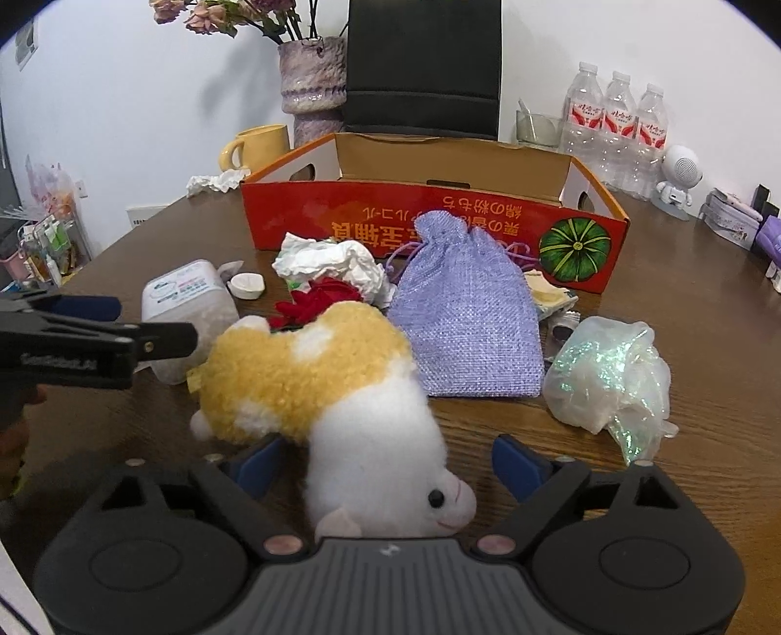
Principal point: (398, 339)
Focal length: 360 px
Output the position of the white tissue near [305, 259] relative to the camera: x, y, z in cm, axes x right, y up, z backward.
[-5.1, 5.5, -20.8]
